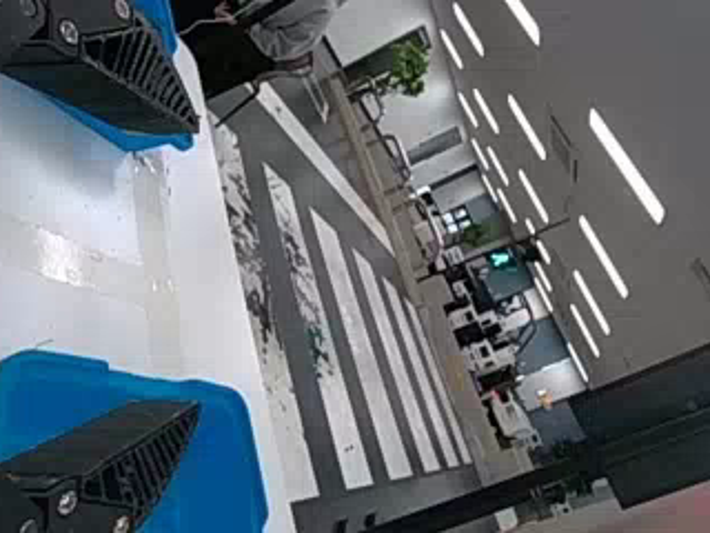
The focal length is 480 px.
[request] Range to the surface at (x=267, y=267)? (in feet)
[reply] approximately 9.2 ft
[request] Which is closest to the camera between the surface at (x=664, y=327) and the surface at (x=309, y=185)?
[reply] the surface at (x=309, y=185)
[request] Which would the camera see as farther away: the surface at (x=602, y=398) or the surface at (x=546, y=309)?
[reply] the surface at (x=546, y=309)
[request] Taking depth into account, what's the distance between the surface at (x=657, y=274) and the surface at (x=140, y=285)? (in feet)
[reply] approximately 17.2 ft
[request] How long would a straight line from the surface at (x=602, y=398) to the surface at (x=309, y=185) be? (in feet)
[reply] approximately 10.9 ft
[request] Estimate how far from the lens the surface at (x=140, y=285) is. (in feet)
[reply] approximately 1.7 ft
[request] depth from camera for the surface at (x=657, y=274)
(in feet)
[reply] approximately 15.2 ft
